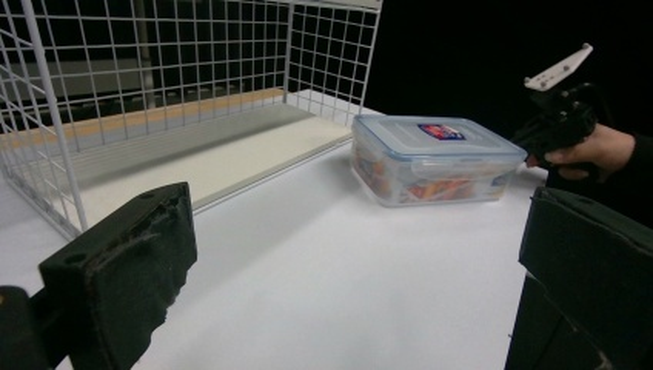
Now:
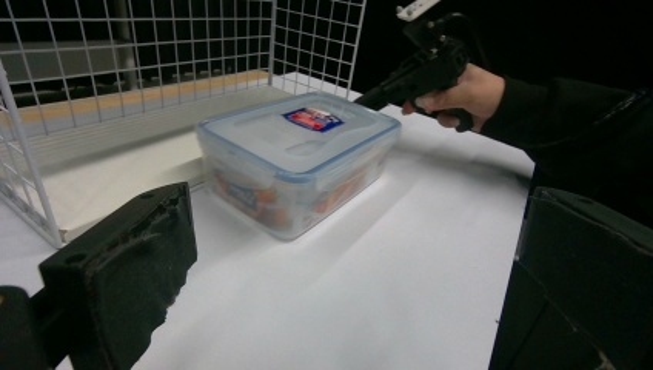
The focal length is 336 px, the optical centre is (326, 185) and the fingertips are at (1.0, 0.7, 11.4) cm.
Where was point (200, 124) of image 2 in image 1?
[219, 141]
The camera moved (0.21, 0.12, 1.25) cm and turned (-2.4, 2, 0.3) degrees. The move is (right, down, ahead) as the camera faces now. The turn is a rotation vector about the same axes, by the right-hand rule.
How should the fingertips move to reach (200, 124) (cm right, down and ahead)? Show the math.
Match in image 1: (219, 141)
Lens distortion: small
Corrected for the turn = (219, 141) rotated by (2.4, -2, -0.3) degrees = (205, 127)
Shift in x = 205 - 200 = 5 px, too small to triangulate
Estimated depth ~ 28.5 cm
Right of the camera = (x - centre x) * depth / focal length = (200 - 326) * 28.5 / 336 = -10.7 cm
Down from the camera = (y - centre y) * depth / focal length = (124 - 185) * 28.5 / 336 = -5.2 cm
Offset = (right, down, depth) - fingertips = (-10.7, -5.2, 28.5) - (1.0, 0.7, 11.4) = (-11.7, -5.9, 17.1) cm
Between the fingers? no
